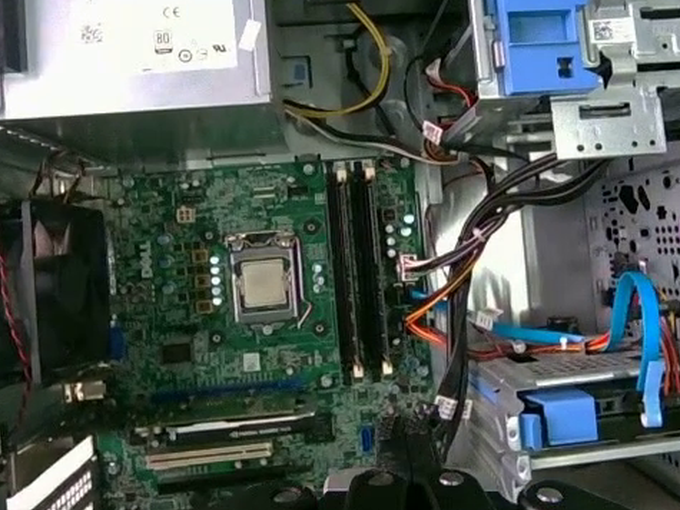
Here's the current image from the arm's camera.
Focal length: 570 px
Of the green motherboard and the white tag at <179, 27>, nearest the camera position is the white tag.
The real-world distance between the green motherboard at <262, 353> and the CPU socket at <265, 260> is approximately 0.068 metres.
The CPU socket lies at roughly 0.414 metres from the camera.
The true width of the CPU socket is 0.049 metres.
